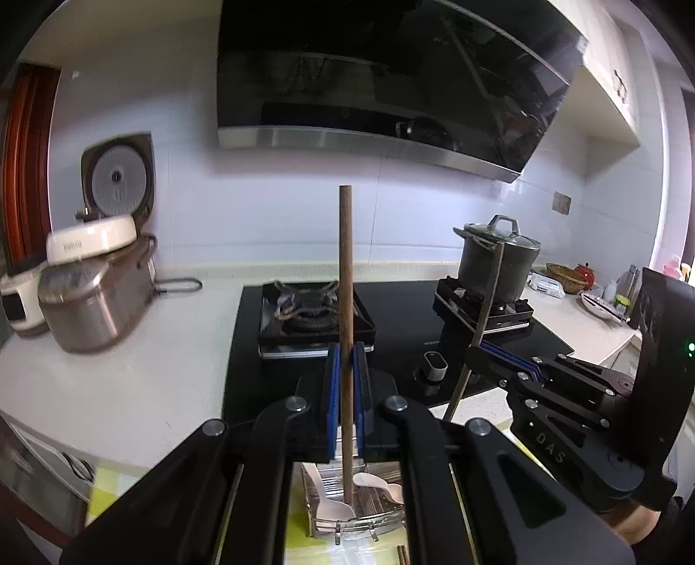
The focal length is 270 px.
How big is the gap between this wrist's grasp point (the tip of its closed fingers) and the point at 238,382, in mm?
330

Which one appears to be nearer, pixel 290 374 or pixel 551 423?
pixel 551 423

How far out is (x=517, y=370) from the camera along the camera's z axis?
14.0 cm

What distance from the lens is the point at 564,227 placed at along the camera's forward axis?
1023 mm

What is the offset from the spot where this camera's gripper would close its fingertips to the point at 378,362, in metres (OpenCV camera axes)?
(0.059, 0.102, 0.337)

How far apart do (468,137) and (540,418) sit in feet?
2.379

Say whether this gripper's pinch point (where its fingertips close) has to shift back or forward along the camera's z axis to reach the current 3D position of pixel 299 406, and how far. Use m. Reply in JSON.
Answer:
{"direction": "back", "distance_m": 0.054}

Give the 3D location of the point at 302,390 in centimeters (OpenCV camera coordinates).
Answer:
(-1.5, 3.7, 8.9)

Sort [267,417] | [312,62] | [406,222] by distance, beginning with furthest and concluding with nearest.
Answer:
1. [406,222]
2. [312,62]
3. [267,417]

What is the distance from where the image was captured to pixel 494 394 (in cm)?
39.9

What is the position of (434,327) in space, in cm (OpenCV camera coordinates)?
(20.0, 9.5, 58.2)

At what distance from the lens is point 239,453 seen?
59 mm

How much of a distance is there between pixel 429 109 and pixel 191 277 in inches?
31.03

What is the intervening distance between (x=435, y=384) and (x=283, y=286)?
36.9 cm

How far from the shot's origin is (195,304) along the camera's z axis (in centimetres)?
59.0

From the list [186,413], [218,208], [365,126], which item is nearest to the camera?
[186,413]

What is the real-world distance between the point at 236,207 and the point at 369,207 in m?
0.384

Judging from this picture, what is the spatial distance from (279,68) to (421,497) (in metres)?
0.619

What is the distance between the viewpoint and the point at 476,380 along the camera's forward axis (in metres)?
0.427

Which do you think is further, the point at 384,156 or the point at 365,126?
the point at 384,156

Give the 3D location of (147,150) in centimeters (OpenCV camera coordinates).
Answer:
(-50.1, -34.0, 46.9)

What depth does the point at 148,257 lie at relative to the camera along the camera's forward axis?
51.0cm

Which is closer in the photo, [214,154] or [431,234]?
[214,154]

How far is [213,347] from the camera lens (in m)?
0.461

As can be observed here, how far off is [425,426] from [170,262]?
0.838 meters

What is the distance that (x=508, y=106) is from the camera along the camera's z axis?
0.507 meters

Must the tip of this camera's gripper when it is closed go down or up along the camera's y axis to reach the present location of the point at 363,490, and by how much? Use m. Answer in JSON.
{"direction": "down", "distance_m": 0.221}
